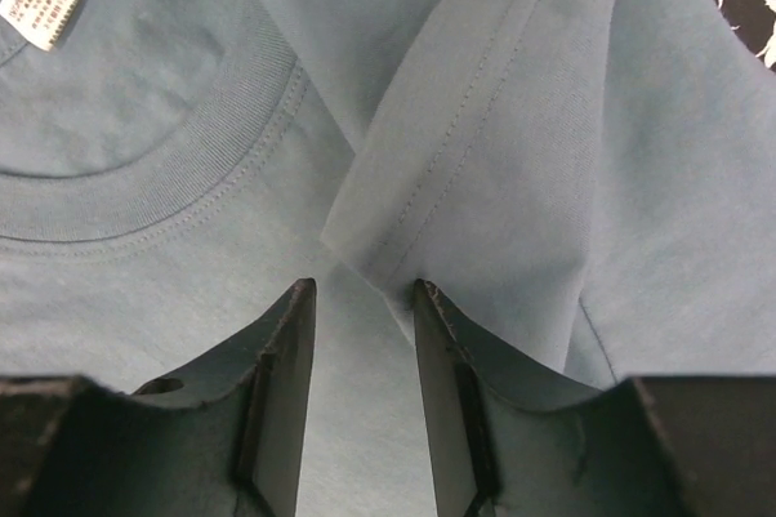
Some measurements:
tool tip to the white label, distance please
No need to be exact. Approx. 132 millimetres.
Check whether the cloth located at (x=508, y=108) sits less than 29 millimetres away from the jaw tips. No.
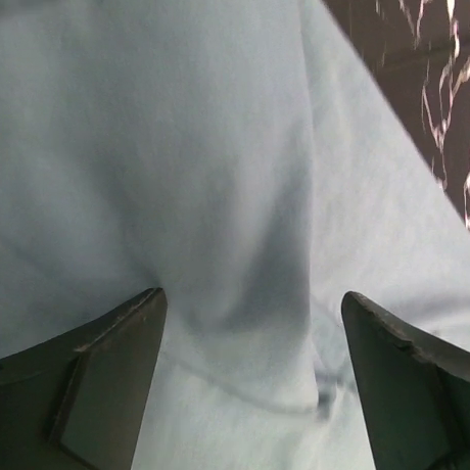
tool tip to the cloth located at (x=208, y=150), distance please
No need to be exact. Approx. 59 millimetres.
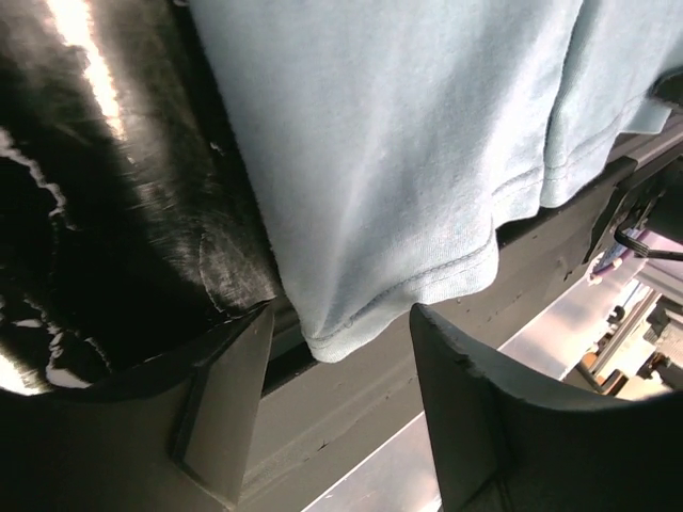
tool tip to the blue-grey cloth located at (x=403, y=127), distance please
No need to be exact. Approx. 69 millimetres.
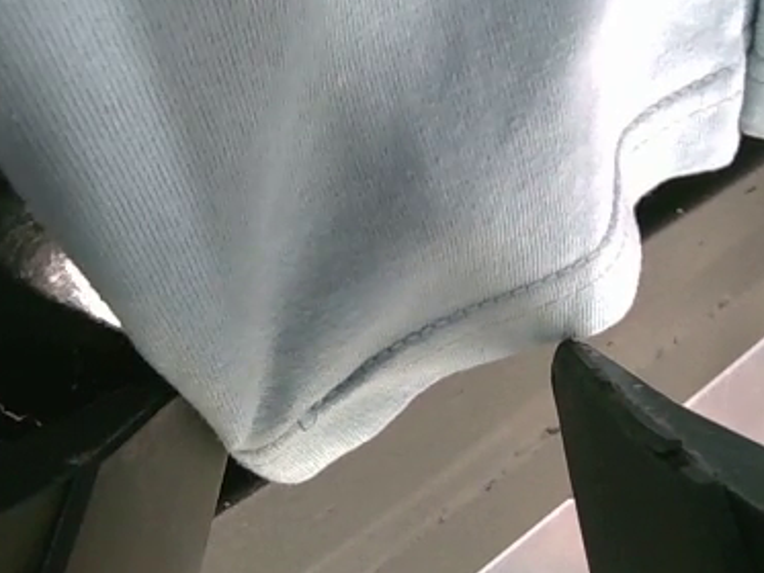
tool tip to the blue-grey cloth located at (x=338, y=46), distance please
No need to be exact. Approx. 69 millimetres.
